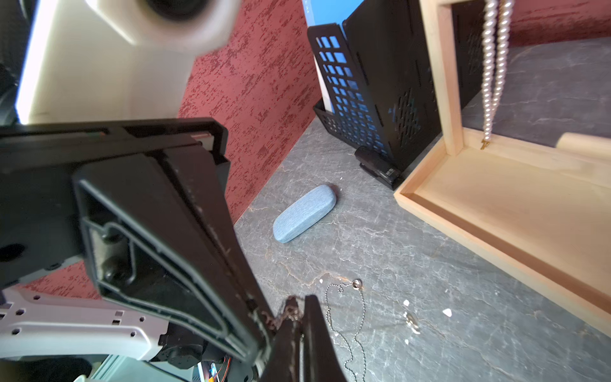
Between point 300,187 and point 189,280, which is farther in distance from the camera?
point 300,187

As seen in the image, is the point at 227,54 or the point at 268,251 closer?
the point at 268,251

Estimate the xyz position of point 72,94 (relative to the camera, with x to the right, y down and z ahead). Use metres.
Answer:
(-0.079, -0.029, 0.073)

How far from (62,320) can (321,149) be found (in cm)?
53.5

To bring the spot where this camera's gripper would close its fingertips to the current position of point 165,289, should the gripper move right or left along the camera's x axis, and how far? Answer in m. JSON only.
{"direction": "left", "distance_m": 0.060}

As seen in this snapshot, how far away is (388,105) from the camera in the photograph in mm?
314

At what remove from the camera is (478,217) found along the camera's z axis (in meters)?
0.30

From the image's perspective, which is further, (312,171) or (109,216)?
(312,171)

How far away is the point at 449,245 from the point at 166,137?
36.2 centimetres

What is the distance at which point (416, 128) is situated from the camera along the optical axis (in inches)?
14.54

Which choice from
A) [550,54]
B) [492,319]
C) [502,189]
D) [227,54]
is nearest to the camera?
[492,319]

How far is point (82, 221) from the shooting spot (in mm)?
74

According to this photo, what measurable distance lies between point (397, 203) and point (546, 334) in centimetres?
21.0

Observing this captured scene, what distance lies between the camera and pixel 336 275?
15.04 inches

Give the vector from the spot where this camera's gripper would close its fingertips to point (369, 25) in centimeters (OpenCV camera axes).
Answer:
(7.6, -22.0, 14.6)

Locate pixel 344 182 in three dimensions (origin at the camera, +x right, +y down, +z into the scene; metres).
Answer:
(0.096, -0.010, 0.482)

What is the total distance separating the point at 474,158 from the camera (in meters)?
0.35

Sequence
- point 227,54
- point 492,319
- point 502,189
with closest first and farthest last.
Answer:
1. point 492,319
2. point 502,189
3. point 227,54

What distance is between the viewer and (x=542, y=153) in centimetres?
27.7

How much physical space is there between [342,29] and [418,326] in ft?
1.17

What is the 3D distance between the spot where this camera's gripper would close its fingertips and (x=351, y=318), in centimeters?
28.7

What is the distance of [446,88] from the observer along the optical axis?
0.915 feet

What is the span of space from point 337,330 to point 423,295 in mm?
138

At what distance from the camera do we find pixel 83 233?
7.8 cm

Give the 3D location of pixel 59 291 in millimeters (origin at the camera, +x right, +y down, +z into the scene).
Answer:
(-594, 241, 525)

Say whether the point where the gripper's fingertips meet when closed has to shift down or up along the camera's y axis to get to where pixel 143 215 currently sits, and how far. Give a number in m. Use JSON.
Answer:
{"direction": "up", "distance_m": 0.042}
